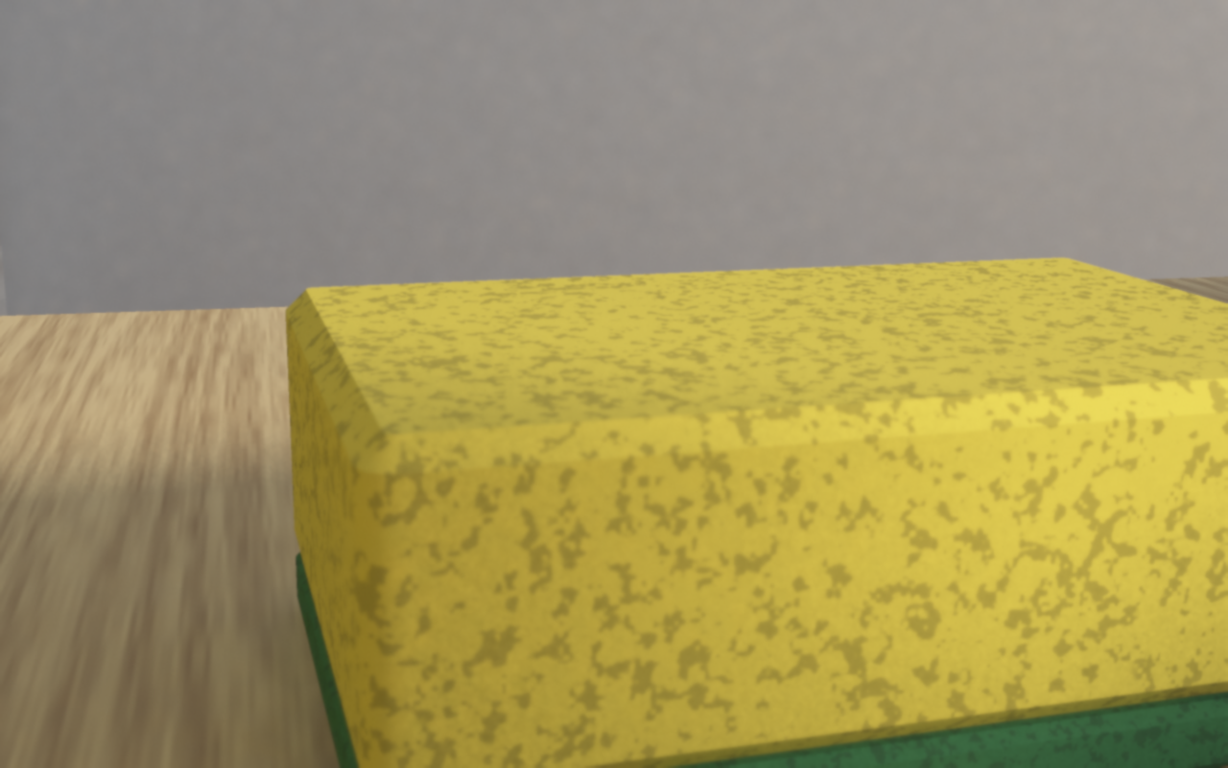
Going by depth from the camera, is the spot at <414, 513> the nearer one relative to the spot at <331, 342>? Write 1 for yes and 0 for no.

1

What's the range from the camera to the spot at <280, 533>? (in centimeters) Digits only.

17.1

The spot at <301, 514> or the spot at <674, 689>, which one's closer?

spot at <674, 689>

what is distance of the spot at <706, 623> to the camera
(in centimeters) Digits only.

10.4

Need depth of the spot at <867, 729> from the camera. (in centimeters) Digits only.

10.9

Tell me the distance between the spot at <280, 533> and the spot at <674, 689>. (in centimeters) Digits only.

7.9

